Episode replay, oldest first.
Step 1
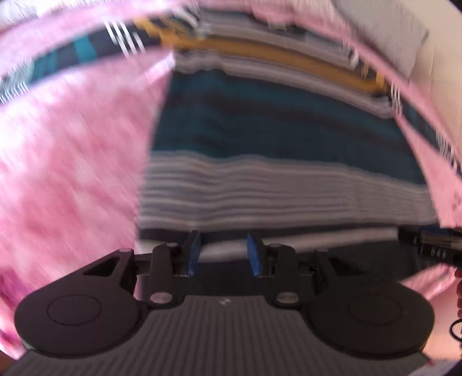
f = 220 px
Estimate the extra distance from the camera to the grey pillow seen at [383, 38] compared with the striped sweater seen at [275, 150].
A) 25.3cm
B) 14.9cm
A
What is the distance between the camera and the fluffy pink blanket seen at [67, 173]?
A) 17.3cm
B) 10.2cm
A
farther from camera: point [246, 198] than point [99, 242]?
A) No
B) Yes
B
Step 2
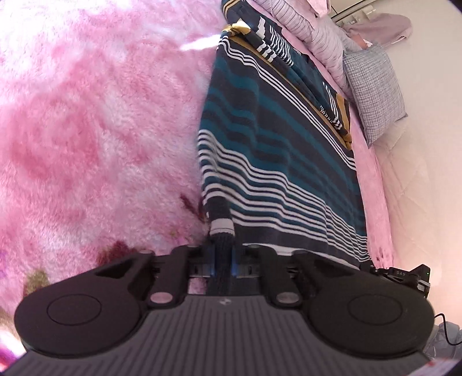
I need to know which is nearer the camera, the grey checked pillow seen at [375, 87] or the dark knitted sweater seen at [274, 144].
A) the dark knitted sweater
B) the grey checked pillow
A
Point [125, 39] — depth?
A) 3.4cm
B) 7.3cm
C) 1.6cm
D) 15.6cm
D
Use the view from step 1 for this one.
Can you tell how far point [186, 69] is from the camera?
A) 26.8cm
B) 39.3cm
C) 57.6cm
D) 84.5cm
A
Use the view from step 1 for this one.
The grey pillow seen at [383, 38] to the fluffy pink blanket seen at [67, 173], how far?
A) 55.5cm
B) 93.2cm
B
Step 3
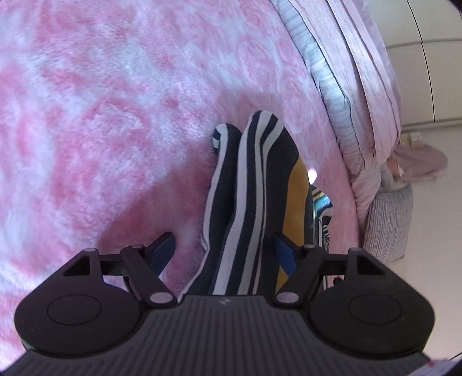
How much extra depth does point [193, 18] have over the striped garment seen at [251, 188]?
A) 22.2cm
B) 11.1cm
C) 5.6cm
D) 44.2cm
C
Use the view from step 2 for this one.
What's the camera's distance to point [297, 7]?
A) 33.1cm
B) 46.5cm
B
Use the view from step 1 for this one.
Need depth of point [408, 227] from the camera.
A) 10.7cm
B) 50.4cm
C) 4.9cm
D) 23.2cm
D
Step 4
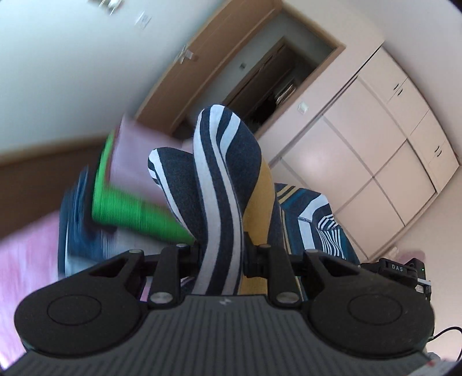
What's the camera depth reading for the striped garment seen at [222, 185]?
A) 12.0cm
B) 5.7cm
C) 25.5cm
A
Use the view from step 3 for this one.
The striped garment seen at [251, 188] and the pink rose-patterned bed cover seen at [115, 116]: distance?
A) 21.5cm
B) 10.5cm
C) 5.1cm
B
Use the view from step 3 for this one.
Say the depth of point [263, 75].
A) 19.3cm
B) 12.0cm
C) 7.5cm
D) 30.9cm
D
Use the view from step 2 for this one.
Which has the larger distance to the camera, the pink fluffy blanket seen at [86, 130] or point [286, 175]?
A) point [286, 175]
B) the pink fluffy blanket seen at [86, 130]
A
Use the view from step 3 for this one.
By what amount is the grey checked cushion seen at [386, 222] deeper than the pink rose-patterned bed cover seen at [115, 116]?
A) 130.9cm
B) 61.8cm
B
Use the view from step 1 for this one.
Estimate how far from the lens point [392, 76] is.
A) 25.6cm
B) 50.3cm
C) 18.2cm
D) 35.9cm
B
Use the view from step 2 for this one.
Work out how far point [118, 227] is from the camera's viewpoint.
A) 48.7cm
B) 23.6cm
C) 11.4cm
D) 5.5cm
C
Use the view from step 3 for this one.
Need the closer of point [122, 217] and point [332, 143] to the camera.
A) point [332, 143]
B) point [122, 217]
B
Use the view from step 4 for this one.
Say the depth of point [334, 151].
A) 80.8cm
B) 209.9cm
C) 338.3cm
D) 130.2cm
B
